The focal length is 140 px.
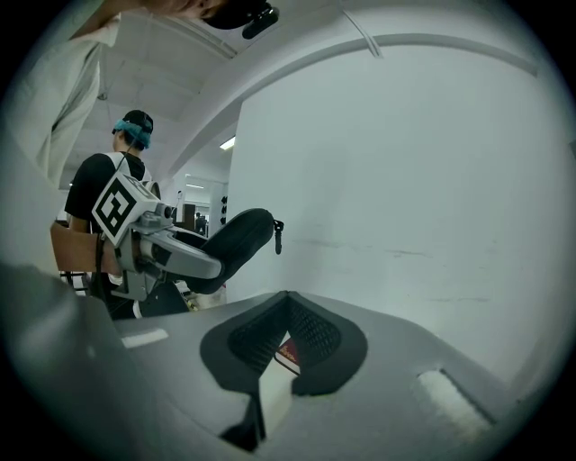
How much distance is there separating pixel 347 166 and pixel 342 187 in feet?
0.27

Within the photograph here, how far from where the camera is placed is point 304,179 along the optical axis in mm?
545

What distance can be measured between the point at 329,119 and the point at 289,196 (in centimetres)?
38.1

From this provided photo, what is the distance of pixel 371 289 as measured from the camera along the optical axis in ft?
1.32

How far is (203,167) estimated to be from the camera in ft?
10.94

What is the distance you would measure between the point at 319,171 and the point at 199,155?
4122mm

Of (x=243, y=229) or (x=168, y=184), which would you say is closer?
(x=243, y=229)

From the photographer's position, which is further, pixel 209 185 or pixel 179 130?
pixel 209 185

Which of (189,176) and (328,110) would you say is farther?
(189,176)

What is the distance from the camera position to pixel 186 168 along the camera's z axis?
10.242ft

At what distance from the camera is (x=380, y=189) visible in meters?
0.39

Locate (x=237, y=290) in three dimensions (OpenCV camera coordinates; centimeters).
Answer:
(-33.5, 40.2, 80.8)

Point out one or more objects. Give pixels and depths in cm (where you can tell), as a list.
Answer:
- case (232, 245): 16.4 cm
- person (87, 185)

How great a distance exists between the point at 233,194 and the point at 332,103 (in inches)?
28.61

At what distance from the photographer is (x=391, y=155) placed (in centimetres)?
36.0

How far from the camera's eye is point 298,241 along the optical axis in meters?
0.56

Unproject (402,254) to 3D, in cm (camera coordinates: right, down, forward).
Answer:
(35.8, 8.2, 35.3)

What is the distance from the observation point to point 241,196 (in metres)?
0.77
